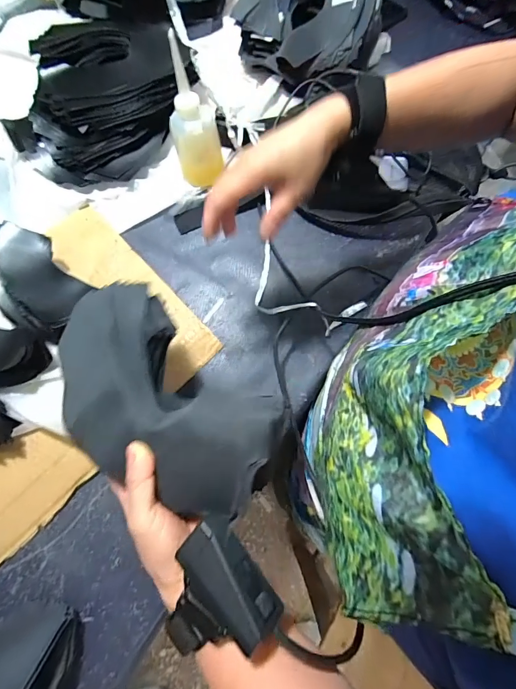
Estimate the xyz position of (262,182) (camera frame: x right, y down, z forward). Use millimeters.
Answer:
(4, -129, 265)

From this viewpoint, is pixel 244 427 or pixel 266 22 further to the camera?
pixel 266 22

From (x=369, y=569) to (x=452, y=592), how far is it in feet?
0.16

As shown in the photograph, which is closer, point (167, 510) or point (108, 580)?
point (167, 510)

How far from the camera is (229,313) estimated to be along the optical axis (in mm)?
448

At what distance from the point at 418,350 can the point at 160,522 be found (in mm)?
212

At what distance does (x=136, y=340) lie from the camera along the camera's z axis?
31.2 centimetres

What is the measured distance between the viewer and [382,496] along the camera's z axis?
189 mm

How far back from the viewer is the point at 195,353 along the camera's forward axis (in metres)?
0.43

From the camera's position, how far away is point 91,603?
15.23 inches

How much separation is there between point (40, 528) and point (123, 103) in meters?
0.50

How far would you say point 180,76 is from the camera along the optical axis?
14.48 inches

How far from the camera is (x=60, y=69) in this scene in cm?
44.3

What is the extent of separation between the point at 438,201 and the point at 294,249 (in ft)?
0.64

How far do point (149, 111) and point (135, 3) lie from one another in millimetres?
262

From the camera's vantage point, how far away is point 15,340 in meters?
0.42

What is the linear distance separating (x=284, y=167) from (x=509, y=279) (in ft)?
0.56

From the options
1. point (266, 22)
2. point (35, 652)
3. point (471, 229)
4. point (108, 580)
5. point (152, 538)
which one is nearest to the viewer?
point (471, 229)

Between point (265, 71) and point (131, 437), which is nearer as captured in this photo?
point (131, 437)

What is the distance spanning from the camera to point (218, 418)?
282mm

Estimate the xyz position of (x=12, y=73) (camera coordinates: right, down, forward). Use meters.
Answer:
(-0.405, -0.450, 0.541)

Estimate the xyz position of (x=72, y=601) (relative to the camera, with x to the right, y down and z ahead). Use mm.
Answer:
(-174, 234, 389)

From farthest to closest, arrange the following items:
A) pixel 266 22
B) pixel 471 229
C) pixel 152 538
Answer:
pixel 266 22
pixel 152 538
pixel 471 229
